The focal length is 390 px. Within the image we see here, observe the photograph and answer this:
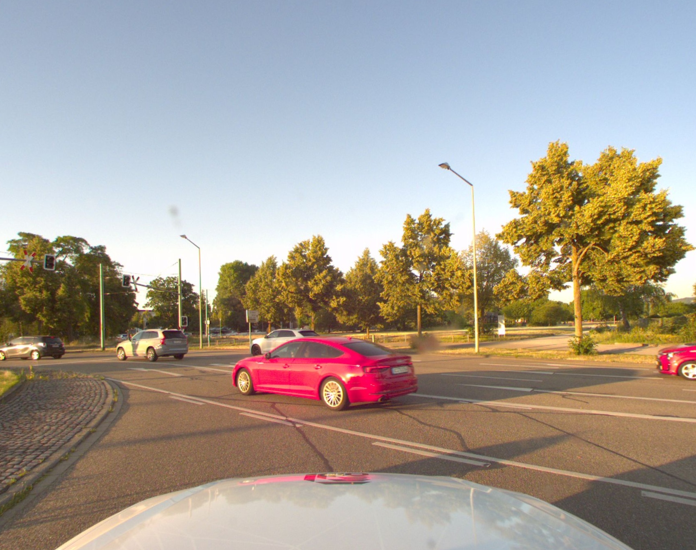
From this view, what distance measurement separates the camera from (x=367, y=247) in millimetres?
41405

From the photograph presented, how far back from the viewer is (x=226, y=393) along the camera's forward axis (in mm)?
9106

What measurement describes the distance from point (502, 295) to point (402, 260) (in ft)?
27.2

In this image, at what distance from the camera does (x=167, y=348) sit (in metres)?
20.1

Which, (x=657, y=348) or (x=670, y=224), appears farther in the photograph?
(x=657, y=348)

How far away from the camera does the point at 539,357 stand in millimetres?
18385

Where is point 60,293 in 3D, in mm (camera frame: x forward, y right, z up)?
(37563, -28317, -1785)

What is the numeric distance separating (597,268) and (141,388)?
63.7 feet

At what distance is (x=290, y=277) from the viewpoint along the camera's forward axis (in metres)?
32.4

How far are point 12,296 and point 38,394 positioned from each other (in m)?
39.2

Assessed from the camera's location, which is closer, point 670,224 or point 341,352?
point 341,352

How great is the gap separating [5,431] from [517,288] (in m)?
21.3

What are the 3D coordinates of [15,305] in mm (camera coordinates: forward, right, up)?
(37272, -32729, -2980)

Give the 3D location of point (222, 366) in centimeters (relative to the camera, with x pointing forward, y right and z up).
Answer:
(1700, -561, -401)

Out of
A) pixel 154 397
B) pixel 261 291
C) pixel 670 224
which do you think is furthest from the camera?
pixel 261 291

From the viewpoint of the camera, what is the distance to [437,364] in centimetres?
1633

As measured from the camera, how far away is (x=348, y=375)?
7015mm

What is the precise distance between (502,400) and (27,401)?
10.2m

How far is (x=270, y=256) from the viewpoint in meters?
46.5

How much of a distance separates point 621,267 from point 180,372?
18753 millimetres

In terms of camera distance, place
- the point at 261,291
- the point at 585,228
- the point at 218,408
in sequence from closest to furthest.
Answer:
the point at 218,408, the point at 585,228, the point at 261,291

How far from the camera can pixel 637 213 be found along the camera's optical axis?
54.3 feet

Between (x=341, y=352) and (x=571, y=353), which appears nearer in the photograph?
(x=341, y=352)
